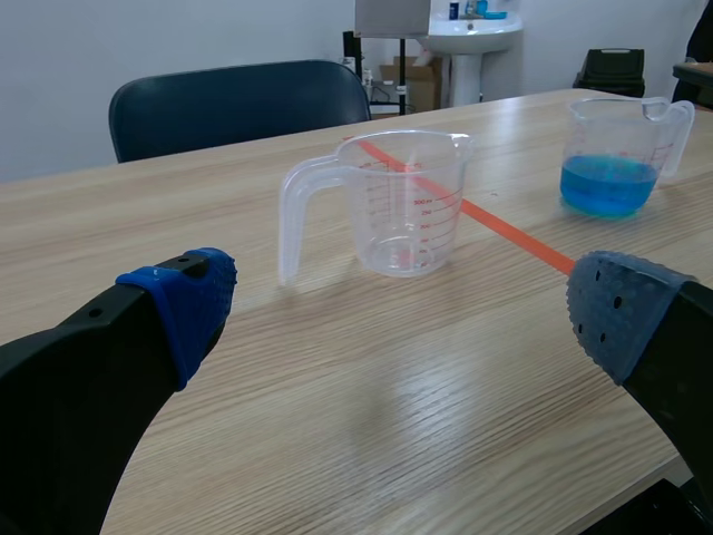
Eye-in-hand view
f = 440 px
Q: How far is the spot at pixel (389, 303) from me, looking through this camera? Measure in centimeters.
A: about 30.4 cm
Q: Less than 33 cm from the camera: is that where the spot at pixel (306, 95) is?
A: no
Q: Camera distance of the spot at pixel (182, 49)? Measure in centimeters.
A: about 167.4 cm
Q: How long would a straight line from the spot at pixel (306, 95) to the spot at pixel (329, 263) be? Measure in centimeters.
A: about 54.9 cm
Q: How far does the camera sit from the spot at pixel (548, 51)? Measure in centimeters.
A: about 252.7 cm
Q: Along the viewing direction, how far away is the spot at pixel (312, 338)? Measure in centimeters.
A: about 27.7 cm
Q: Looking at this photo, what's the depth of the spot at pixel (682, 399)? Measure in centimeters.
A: about 8.1 cm
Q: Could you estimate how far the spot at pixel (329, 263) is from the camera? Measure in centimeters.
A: about 35.0 cm
